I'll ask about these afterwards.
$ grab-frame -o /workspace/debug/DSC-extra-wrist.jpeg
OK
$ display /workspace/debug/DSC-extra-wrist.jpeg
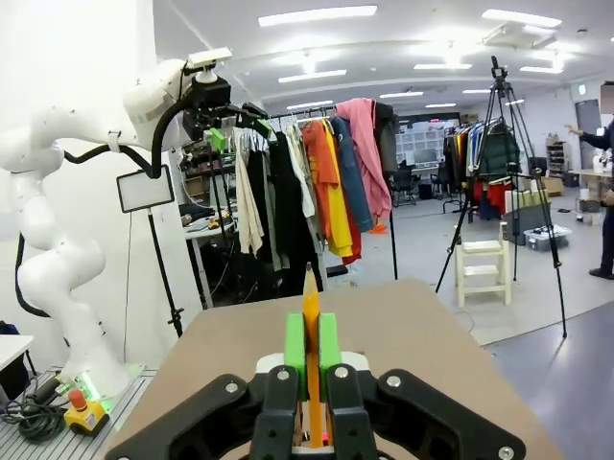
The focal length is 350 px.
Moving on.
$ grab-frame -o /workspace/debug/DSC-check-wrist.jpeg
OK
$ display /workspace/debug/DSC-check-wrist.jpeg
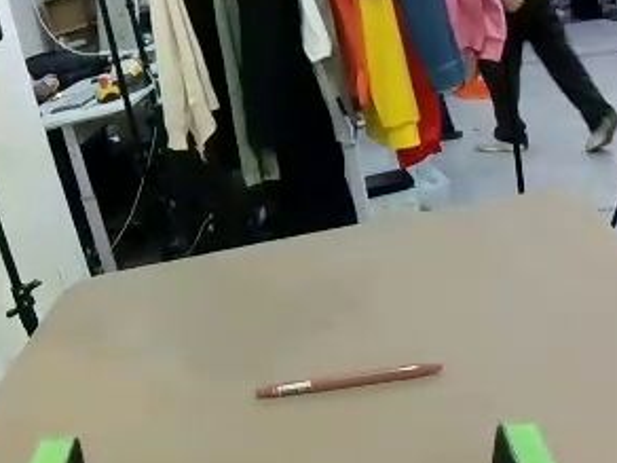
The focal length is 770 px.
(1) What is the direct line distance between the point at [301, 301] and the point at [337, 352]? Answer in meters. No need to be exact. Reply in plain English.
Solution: approx 0.1m
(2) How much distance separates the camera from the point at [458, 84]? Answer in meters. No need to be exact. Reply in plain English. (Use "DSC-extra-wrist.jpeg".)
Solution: The depth is 5.4m.
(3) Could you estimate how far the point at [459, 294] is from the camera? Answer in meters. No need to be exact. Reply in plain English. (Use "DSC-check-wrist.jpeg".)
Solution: Maybe 0.7m.
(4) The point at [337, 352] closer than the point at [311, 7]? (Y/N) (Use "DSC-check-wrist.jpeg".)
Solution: Y
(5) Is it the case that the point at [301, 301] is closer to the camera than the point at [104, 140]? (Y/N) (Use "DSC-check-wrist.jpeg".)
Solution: Y
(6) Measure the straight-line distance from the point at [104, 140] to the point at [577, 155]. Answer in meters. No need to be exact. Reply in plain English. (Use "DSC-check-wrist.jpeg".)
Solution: About 2.3m apart.
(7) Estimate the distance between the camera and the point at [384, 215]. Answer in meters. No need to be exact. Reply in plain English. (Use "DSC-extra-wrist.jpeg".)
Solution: It's roughly 1.9m from the lens.
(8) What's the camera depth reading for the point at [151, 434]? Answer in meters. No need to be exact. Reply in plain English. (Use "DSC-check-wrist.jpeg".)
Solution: Somewhere near 0.6m.
